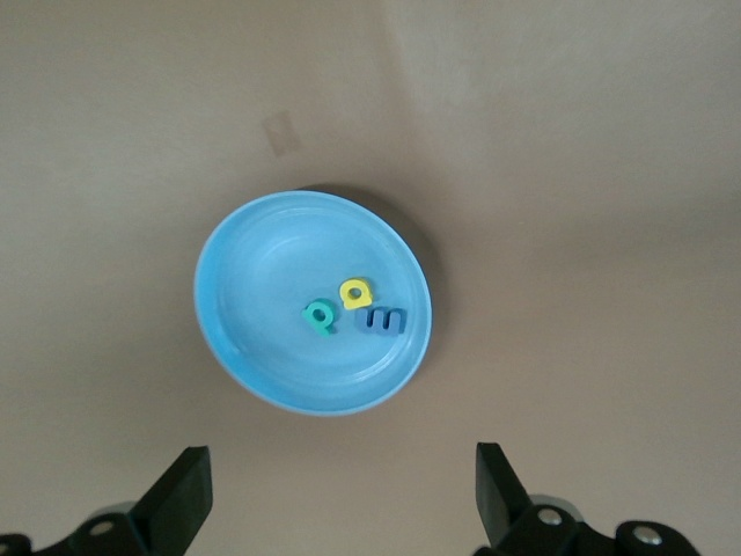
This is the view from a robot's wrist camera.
Prompt: How do I reposition the tool tip sideways and up or down so it's aimed at the blue plate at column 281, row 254 in centimetres? Return JSON. Positive means right and up.
Response: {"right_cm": -6.6, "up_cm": 6.8}

Prompt: find the forward offset of the blue plate from the fingertips along the approach axis
In centimetres, please. Return JSON.
Response: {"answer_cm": 21.4}

